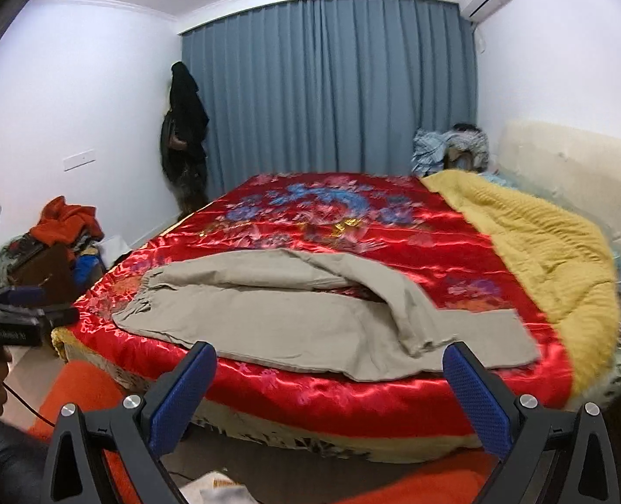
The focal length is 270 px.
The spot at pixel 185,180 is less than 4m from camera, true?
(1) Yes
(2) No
1
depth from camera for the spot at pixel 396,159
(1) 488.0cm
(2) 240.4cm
2
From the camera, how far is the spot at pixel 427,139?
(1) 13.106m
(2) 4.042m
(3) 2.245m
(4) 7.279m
3
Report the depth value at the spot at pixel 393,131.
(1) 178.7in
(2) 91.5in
2
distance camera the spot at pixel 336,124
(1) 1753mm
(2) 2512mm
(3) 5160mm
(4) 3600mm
2
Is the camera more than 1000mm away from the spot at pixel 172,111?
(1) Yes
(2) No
1
